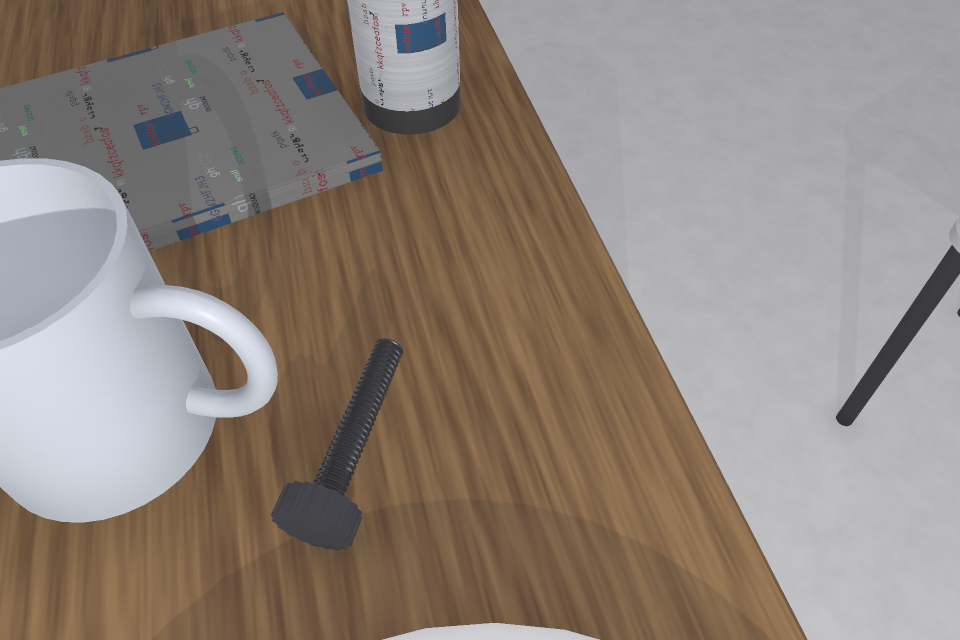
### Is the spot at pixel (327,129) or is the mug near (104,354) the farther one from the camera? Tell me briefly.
Looks like the spot at pixel (327,129).

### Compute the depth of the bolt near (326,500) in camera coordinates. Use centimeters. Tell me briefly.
Maybe 25.2cm.

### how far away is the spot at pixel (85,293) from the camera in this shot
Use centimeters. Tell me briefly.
Around 21.4cm.

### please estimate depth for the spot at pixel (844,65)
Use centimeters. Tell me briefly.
Close to 200.5cm.

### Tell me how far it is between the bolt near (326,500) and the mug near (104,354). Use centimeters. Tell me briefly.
8.2cm or so.

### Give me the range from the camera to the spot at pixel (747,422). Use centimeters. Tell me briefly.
134.4cm.

